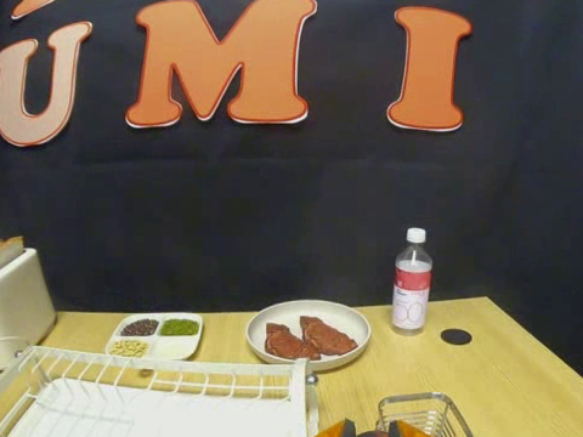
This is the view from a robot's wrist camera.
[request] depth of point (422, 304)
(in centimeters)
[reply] ~57.9cm
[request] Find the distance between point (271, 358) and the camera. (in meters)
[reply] ~0.514m
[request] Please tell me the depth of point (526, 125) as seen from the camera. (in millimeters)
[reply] ~696mm
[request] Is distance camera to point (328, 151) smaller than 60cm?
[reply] no
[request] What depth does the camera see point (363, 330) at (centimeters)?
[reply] ~57.6cm
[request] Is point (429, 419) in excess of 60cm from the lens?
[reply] no
